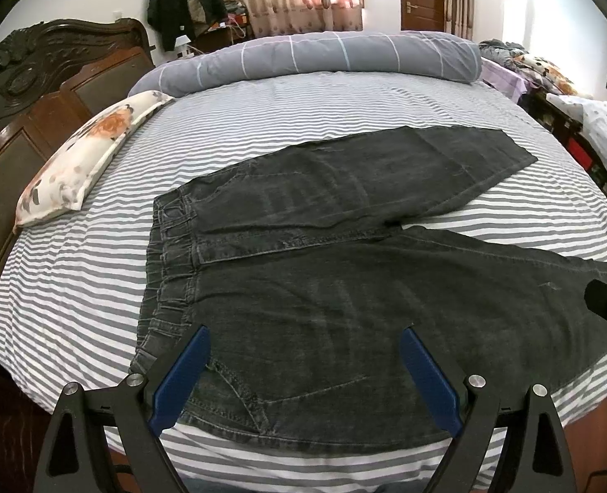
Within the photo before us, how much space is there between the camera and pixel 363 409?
18.1cm

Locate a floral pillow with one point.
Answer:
[88, 157]

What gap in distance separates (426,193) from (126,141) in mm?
796

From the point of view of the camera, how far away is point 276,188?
0.35m

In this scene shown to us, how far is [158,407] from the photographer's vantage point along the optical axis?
0.189 feet

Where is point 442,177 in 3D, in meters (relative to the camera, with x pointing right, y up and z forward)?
(0.215, 0.109, 0.344)

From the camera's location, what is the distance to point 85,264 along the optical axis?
0.31 meters

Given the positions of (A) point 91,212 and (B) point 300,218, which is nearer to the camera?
(B) point 300,218

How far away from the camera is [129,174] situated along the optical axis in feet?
1.49

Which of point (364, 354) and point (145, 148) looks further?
point (145, 148)

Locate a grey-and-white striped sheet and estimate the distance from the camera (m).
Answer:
(344, 107), 0.530 m

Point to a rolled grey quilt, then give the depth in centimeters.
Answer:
(320, 58), 74.1 centimeters

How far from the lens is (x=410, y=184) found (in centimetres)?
33.9

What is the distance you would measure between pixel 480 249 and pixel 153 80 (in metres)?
1.21

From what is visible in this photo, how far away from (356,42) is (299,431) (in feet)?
3.55

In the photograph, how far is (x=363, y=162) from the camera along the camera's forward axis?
38.0 cm

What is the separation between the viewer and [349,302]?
243mm

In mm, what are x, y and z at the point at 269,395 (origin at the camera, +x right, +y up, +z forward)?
(-30, -129, 194)

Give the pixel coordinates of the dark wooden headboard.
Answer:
[26,98]

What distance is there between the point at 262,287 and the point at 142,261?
0.611 ft

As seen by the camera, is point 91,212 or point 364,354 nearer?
point 364,354
